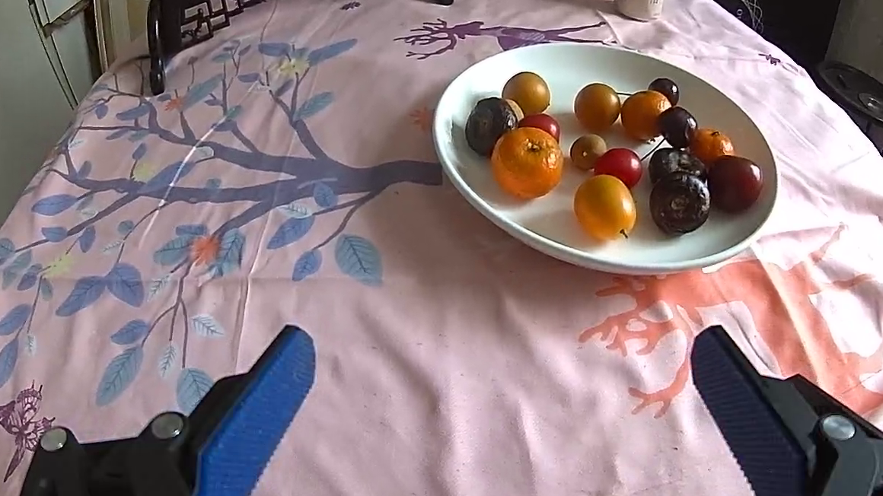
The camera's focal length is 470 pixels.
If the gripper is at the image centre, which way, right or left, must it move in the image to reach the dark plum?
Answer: right
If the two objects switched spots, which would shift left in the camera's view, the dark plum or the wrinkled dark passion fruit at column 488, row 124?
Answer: the dark plum
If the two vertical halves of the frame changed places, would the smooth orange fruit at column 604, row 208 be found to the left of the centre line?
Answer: yes
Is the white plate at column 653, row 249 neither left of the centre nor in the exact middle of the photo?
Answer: yes
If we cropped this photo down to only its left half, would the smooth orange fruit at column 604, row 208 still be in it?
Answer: no
